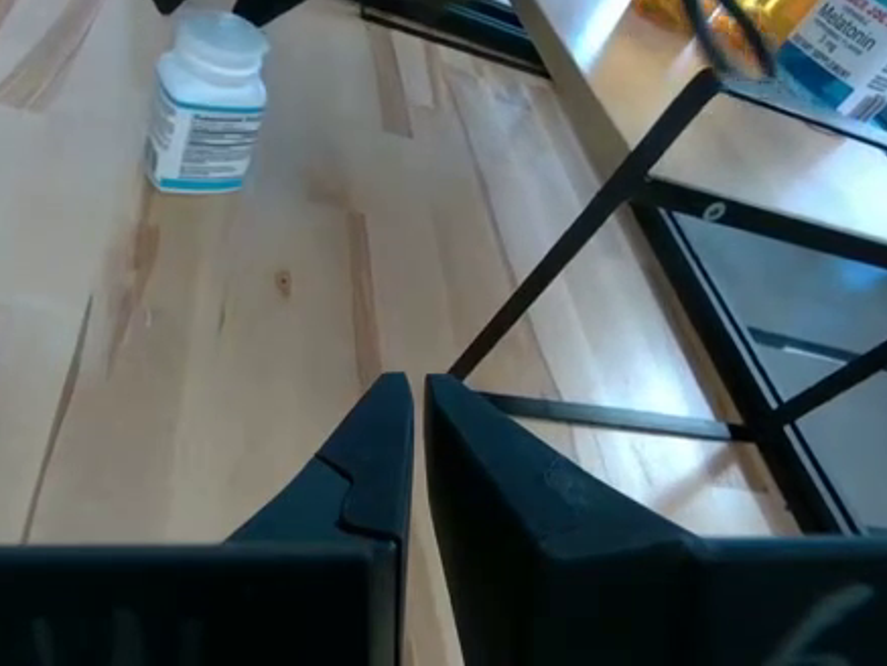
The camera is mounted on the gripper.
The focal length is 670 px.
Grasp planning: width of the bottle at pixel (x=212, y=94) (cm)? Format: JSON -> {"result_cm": 4.9}
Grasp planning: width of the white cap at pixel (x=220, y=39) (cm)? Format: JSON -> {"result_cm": 3.8}
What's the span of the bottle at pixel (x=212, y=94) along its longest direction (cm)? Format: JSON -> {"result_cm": 8.7}
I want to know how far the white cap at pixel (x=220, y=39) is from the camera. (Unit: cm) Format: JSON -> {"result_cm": 29.3}
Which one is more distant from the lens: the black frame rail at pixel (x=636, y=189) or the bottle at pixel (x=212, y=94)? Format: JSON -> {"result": "bottle"}
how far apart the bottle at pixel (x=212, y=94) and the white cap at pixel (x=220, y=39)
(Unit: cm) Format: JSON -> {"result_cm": 2.4}
